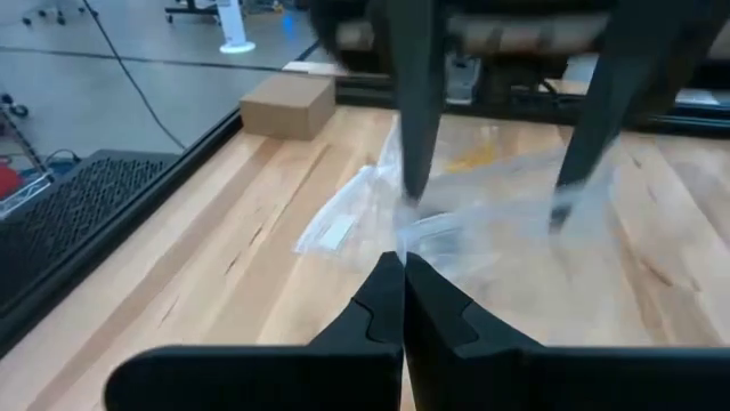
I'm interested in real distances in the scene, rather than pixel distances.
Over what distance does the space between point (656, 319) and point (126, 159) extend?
902 mm

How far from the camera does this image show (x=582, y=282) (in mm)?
325

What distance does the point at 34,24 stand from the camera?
4054 millimetres

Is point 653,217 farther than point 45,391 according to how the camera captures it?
Yes

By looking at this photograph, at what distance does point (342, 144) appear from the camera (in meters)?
0.512

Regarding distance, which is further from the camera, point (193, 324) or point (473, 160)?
point (473, 160)

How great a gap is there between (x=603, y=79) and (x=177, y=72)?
3.359 metres

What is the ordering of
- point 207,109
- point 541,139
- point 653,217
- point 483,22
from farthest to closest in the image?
1. point 207,109
2. point 541,139
3. point 653,217
4. point 483,22

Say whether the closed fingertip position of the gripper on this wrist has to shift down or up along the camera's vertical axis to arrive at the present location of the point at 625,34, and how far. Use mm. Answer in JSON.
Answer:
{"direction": "up", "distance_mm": 74}

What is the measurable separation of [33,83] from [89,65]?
43.6cm

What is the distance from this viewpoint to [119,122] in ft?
7.421

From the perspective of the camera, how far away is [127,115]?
232.8 cm

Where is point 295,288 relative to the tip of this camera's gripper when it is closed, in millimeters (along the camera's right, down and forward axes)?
(-74, 51, 216)

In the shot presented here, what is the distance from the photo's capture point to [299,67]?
0.730 meters

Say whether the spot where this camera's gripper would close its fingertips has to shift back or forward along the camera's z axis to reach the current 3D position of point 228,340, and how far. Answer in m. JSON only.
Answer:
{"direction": "forward", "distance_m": 0.178}

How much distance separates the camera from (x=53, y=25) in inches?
157.44

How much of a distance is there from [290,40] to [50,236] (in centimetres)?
331.7

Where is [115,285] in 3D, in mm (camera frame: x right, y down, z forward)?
(-227, 69, 329)

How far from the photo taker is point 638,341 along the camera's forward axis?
11.04 inches

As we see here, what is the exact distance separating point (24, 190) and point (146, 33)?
3526 mm

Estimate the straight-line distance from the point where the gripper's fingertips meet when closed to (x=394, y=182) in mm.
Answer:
339

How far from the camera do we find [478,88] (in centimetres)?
56.2

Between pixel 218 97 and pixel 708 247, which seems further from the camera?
pixel 218 97

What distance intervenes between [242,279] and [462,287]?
7.76 inches

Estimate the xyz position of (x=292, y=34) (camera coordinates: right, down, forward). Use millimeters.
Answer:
(-739, -1704, 3598)

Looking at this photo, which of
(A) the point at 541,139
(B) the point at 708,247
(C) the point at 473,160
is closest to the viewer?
(B) the point at 708,247

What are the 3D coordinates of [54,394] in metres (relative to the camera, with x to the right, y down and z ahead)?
(-0.221, 0.130, 0.257)
